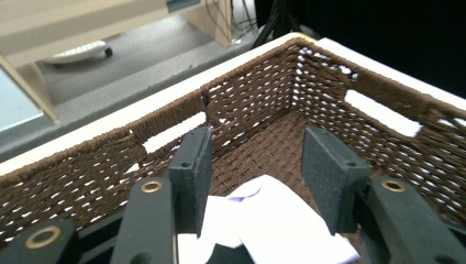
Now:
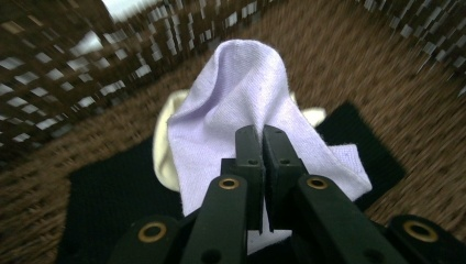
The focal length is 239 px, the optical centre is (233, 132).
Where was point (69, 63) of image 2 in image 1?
[119, 180]
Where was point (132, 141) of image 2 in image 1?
hidden
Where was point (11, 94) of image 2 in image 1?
[84, 200]
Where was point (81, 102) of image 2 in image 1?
[121, 203]
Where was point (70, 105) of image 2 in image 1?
[114, 205]
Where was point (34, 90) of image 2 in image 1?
[96, 197]
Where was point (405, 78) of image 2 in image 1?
hidden
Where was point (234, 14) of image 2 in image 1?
[227, 141]
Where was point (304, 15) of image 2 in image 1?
[278, 137]
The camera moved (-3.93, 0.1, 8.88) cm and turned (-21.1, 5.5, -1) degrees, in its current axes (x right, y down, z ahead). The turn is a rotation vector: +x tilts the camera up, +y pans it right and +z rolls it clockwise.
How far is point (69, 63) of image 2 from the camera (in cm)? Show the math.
Same point in image 1: (119, 180)
Lens distortion: small
Corrected for the turn = (119, 180) rotated by (21.1, -5.5, 1) degrees = (90, 89)
Disparity in y = 89 − 63 = 26 px
Pixels from centre = 89 − 132 = -43 px
Depth = (focal length × move down − pixels from centre × move ahead) / disparity = (239 × 0.1 − (-43) × 8.88) / 26 = (23.9 − (-381.84)) / 26 = 405.74 / 26 = 15.6 cm
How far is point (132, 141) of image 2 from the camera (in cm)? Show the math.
Same point in image 1: hidden, so can't triangulate
Depth by eye ≈ 18.6 cm
